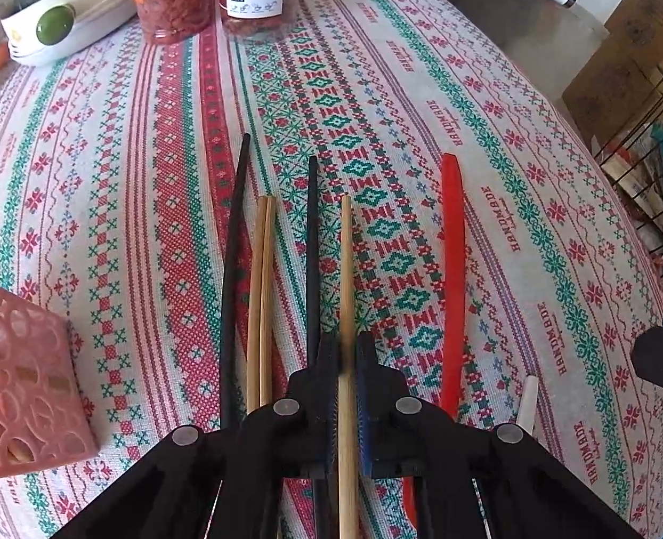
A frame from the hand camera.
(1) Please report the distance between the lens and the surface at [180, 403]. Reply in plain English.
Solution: Roughly 11.5 cm.
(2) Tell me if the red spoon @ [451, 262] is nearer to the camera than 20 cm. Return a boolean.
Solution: True
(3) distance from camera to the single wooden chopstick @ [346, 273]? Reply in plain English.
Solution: Looks like 13.6 cm.
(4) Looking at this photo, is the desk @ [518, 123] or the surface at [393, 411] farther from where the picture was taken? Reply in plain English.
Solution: The desk @ [518, 123], by depth.
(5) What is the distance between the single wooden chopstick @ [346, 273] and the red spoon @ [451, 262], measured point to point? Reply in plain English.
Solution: ~5.0 cm
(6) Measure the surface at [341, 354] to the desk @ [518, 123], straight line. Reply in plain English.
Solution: Around 20.1 cm.
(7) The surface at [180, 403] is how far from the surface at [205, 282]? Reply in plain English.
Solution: Best guess: 5.3 cm.
